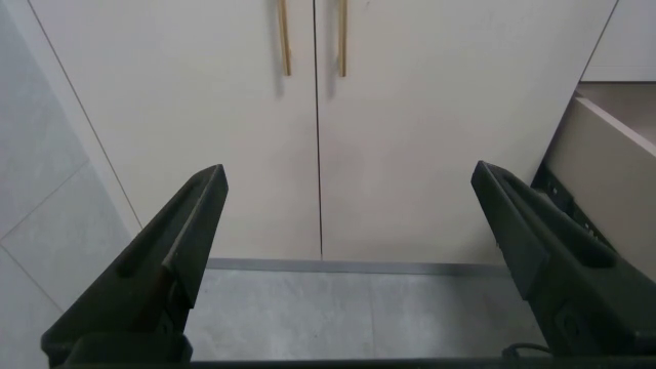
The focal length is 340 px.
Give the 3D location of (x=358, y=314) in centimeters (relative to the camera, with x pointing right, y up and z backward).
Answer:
(7.5, -28.7, -77.7)

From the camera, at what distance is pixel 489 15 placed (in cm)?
44.3

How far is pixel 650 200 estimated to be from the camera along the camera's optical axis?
391mm

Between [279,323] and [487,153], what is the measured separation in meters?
0.563

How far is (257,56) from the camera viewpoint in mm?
489

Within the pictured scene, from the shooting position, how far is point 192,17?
1.505ft

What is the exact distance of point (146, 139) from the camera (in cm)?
58.3

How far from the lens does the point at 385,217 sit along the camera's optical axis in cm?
68.3

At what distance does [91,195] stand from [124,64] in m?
0.270

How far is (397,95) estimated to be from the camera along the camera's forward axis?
1.700ft

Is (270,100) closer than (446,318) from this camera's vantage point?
Yes

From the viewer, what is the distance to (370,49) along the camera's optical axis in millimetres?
477

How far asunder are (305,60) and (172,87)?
0.216 meters

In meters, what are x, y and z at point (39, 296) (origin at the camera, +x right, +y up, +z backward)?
(-0.461, -0.171, -0.533)

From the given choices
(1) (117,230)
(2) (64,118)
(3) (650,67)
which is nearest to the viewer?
(3) (650,67)

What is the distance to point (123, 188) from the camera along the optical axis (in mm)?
653

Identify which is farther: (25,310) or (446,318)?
(446,318)

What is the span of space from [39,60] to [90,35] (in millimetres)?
104

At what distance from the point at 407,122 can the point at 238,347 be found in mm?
578

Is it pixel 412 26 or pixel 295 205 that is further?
pixel 295 205

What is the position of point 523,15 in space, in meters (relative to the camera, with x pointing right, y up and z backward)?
(0.264, 0.234, -0.440)

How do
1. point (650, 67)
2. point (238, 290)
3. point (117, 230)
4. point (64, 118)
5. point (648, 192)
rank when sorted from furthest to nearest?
point (238, 290) > point (117, 230) > point (64, 118) > point (650, 67) > point (648, 192)

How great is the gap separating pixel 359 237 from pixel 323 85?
0.342m
